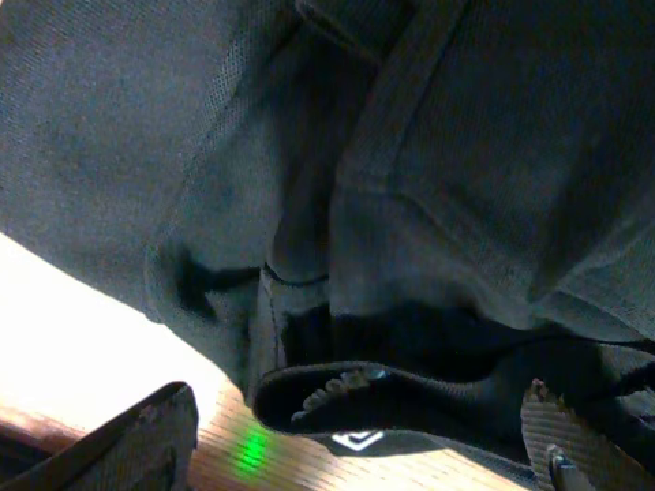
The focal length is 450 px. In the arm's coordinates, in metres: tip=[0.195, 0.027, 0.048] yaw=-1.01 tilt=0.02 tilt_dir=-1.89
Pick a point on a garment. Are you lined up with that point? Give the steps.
Garment: pixel (446, 195)
Spot straight below the gripper: (356, 303)
Error right in the picture ≈ 0.022 m
Error up in the picture ≈ 0.036 m
Picture right, in the arm's axes = (cos(yaw), sin(yaw)) = (cos(-1.01), sin(-1.01)) = (0.532, -0.847)
Picture up, in the arm's axes = (-sin(yaw), cos(yaw)) = (0.847, 0.532)
Move = error right * picture right + error up * picture up = 0.022 * (0.532, -0.847) + 0.036 * (0.847, 0.532) = (0.042, 0.001) m
New position = tip + move = (0.195, 0.027) + (0.042, 0.001) = (0.237, 0.028) m
Length of the move = sqrt(0.042^2 + 0.001^2) = 0.042 m
Lined up (within 0.02 m)? 0.042 >= 0.02, so no
